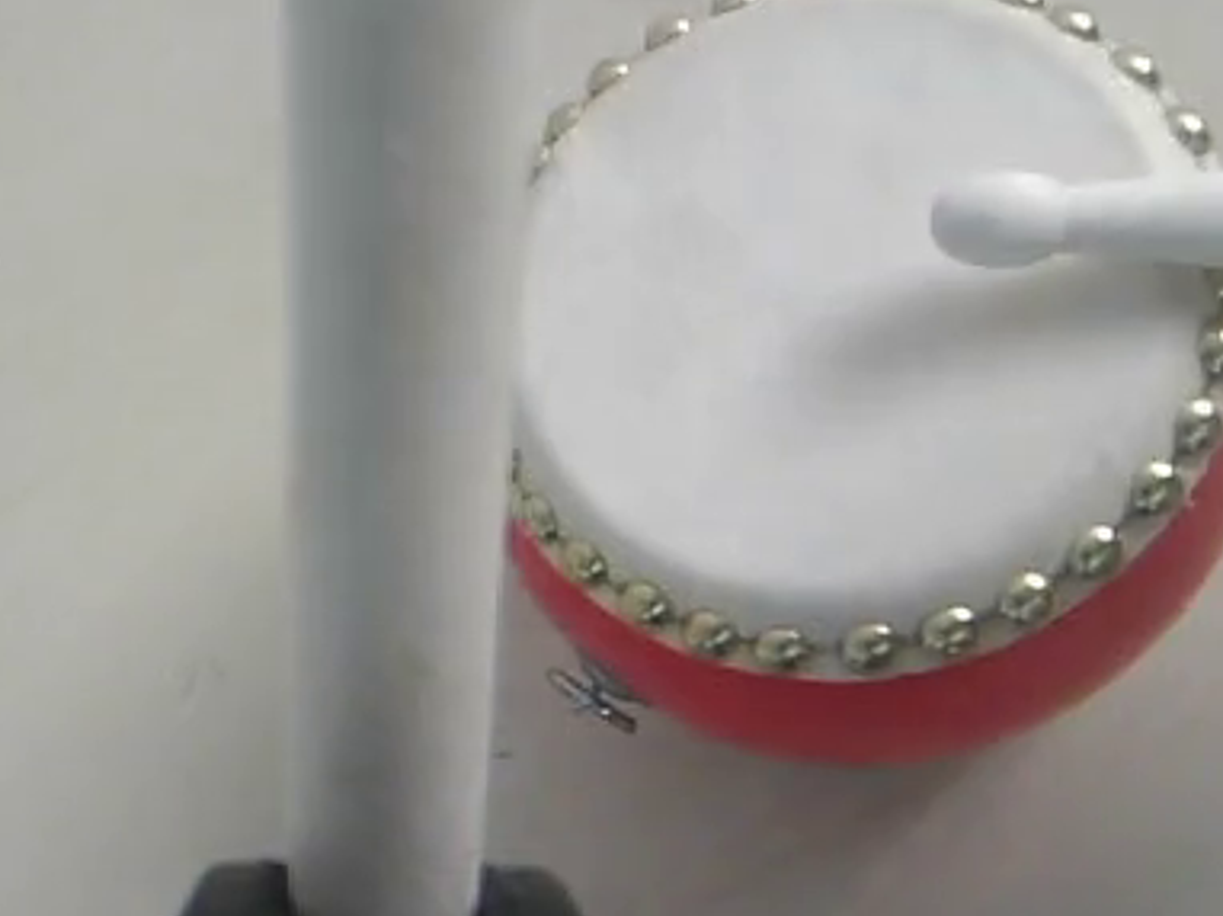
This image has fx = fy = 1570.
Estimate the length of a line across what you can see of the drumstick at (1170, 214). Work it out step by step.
Real size ≈ 1.2 cm
Edge pixels: (1170, 177), (1170, 261)
Size in the image = 261 - 177 = 84 px
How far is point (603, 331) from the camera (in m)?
0.262
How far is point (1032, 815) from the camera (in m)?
0.322
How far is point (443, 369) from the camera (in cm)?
9.2
